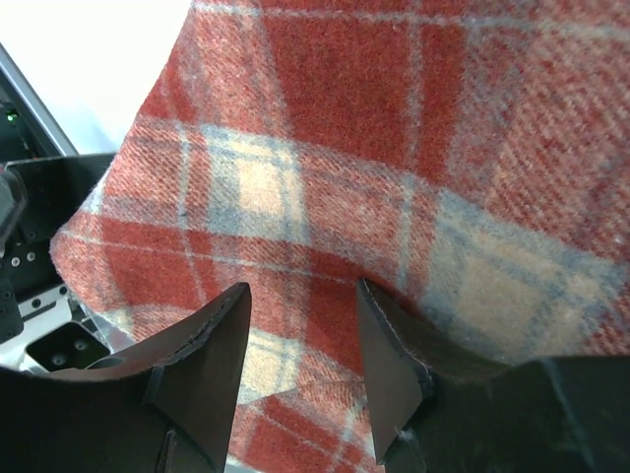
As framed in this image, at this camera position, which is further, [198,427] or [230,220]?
[230,220]

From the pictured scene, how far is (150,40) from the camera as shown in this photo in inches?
6.46

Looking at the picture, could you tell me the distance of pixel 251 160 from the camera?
135mm

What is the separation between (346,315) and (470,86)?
0.092 metres

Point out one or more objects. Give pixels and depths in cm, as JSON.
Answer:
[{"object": "plaid cloth", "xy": [395, 149], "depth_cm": 10.5}]

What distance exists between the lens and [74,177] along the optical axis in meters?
0.251

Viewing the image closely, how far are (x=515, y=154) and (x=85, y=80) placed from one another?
239mm

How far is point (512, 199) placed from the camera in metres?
0.092

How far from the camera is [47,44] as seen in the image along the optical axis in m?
0.239

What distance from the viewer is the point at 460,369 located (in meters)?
0.068

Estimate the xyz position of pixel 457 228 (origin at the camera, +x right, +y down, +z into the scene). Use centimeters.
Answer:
(3.8, -0.3, 10.6)

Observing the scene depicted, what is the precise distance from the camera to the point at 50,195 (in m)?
0.253

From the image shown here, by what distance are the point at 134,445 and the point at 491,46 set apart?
9.9 cm

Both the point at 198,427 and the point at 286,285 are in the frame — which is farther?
the point at 286,285

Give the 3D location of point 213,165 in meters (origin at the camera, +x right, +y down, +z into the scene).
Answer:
(-0.039, -0.028, 0.144)

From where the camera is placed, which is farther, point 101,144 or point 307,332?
point 101,144

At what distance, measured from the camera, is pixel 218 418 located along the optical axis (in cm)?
10.0
